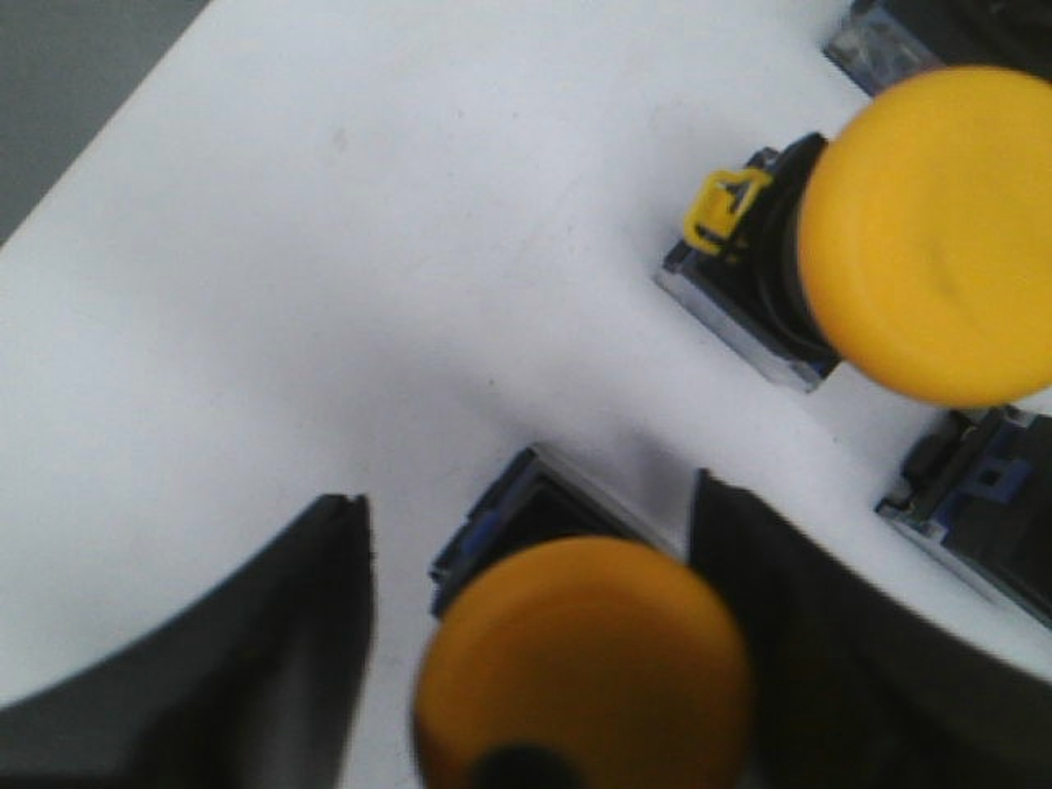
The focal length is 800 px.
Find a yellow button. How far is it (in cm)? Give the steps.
Position in the image: (926, 250)
Opposite edges: (925, 76), (925, 400)
Size in pixels = 400 − 76 = 324 px
Real size ≈ 3.6 cm
Distance = focal length × real size / size in pixels = 800 × 3.6 / 324 = 8.9 cm
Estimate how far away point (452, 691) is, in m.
0.092
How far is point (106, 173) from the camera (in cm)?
15.8
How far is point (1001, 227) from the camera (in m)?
0.090
